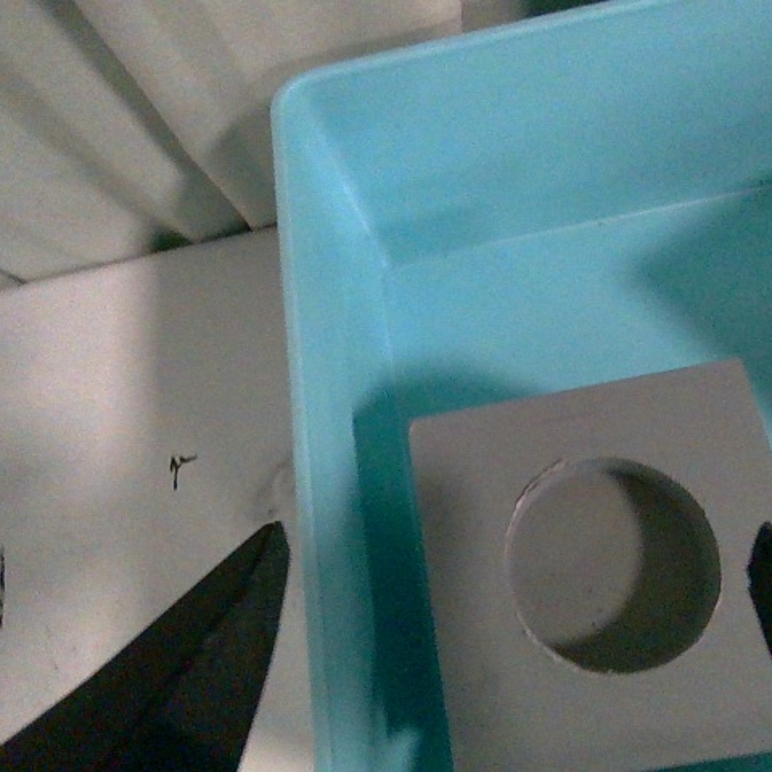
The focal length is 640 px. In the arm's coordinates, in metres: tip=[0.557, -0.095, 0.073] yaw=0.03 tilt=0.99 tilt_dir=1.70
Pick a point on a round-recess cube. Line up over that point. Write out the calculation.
Round-recess cube: pixel (610, 568)
Spot straight below the gripper: (511, 593)
Gap right in the image: about 0.025 m
Gap up in the image: about 0.007 m
Image right, in the arm's axes = (cos(yaw), sin(yaw)) = (cos(0.03), sin(0.03)) = (1.000, 0.030)
Image up, in the arm's axes = (-sin(yaw), cos(yaw)) = (-0.030, 1.000)
Move = gap right * image right + gap up * image up = 0.025 * (1.000, 0.030) + 0.007 * (-0.030, 1.000) = (0.025, 0.008) m
Goal = tip + move = (0.557, -0.095) + (0.025, 0.008) = (0.582, -0.087) m
Length of the move = sqrt(0.025^2 + 0.008^2) = 0.026 m
Lined up before the move (within 0.02 m)? 0.026 >= 0.02, so no
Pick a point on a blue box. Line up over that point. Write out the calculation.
Blue box: pixel (327, 369)
Spot straight below the gripper: (511, 593)
Gap right in the image: about -0.049 m
Gap up in the image: about 0.061 m
Image right, in the arm's axes = (cos(yaw), sin(yaw)) = (cos(0.03), sin(0.03)) = (1.000, 0.030)
Image up, in the arm's axes = (-sin(yaw), cos(yaw)) = (-0.030, 1.000)
Move = gap right * image right + gap up * image up = -0.049 * (1.000, 0.030) + 0.061 * (-0.030, 1.000) = (-0.051, 0.060) m
Goal = tip + move = (0.557, -0.095) + (-0.051, 0.060) = (0.506, -0.035) m
Length of the move = sqrt((-0.051)^2 + 0.060^2) = 0.079 m
Lined up before the move (within 0.02 m)? 0.079 >= 0.02, so no
